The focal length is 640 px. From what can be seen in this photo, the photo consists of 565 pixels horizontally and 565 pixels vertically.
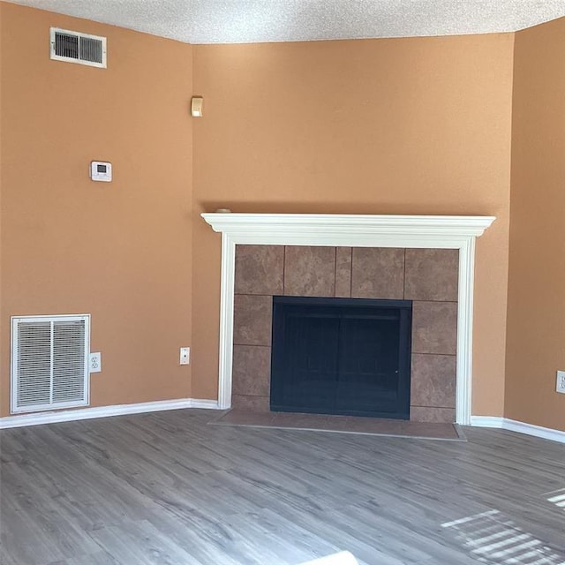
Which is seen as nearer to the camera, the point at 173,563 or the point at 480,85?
the point at 173,563

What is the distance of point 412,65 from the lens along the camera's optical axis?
3881 mm

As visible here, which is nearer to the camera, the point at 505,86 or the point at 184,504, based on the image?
the point at 184,504

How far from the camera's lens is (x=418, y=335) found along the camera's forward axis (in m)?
3.92

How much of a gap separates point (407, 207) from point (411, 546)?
2.21 metres

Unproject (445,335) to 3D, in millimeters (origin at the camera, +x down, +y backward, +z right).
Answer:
(321, -3889, 996)

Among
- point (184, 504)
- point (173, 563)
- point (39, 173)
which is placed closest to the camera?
point (173, 563)

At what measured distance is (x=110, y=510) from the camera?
249 centimetres

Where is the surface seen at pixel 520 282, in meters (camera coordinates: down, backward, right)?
(0.00, -3.77, 1.41)

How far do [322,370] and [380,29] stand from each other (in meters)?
2.11

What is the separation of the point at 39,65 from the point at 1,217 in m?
0.90

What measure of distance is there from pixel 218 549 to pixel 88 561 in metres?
0.43

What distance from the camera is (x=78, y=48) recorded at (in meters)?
3.75

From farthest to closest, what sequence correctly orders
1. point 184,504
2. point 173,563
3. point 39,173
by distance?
point 39,173, point 184,504, point 173,563

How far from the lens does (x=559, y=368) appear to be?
11.8 feet

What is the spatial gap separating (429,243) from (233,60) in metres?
1.70

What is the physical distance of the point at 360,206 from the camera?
397 cm

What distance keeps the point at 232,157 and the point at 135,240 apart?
2.68ft

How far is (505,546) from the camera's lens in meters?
2.25

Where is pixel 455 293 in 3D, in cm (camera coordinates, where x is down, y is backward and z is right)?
(7, -388, 106)

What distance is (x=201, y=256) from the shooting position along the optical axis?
13.7ft

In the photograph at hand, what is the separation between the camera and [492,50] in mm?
3795
